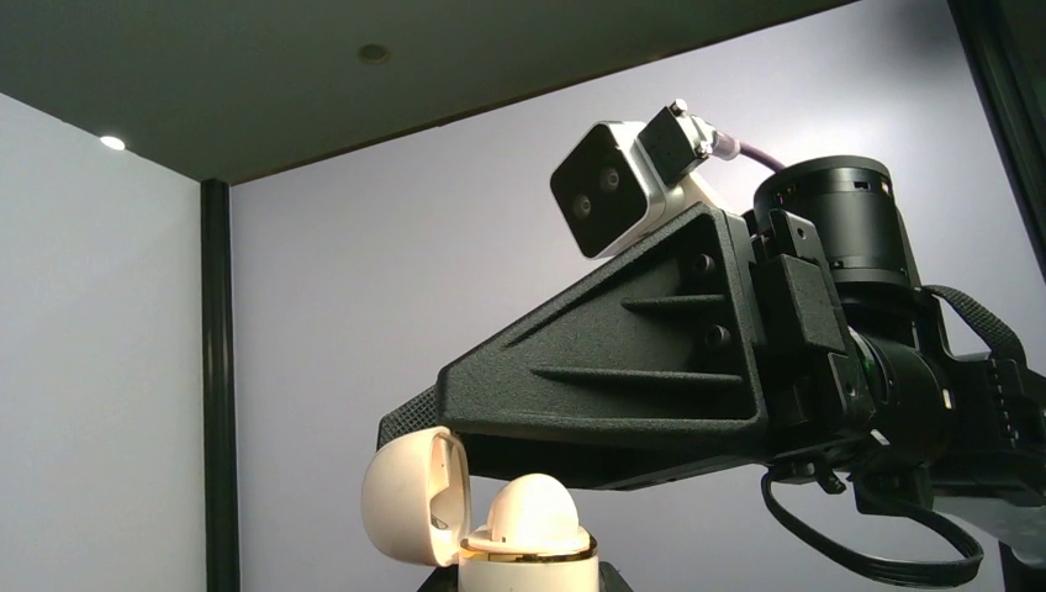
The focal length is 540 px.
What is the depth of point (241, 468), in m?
0.751
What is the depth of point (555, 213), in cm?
69.1
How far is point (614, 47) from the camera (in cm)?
223.2
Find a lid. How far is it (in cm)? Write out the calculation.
Position in the image: (416, 500)
Edges: (362, 497), (469, 497)
Apparent size = 469 − 362 = 107 px
Physical size ≈ 2.3 cm
Depth = focal length × physical size / apparent size = 540 × 2.3 / 107 = 11.6 cm
